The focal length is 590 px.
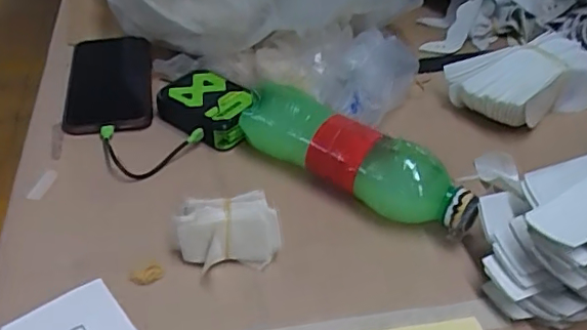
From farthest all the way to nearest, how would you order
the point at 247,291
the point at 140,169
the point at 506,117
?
the point at 506,117, the point at 140,169, the point at 247,291

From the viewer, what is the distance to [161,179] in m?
0.48

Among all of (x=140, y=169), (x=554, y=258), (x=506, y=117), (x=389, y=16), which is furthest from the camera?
(x=389, y=16)

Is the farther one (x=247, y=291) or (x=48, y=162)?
(x=48, y=162)

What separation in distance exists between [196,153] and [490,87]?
269mm

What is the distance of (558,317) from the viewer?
0.37 meters

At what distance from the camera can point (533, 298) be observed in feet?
1.23

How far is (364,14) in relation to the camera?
548 millimetres

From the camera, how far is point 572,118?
550 mm

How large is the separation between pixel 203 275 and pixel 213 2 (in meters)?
0.27

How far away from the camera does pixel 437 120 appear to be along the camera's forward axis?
22.27 inches

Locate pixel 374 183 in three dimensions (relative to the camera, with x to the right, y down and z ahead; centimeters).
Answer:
(6.1, 1.4, 44.4)

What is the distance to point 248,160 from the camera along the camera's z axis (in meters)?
0.50

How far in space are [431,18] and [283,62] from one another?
23.3cm

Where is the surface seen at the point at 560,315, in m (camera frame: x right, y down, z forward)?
(0.163, 0.092, 0.367)

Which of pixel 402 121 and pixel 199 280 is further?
pixel 402 121

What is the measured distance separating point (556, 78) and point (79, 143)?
0.43 metres

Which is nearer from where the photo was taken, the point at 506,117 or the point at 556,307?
the point at 556,307

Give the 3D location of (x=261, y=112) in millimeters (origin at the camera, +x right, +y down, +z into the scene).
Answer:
(-27, -45, 496)

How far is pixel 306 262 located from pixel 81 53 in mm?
366

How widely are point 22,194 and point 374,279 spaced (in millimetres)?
274

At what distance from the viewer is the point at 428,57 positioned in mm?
636

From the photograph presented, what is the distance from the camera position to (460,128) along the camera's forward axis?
564mm
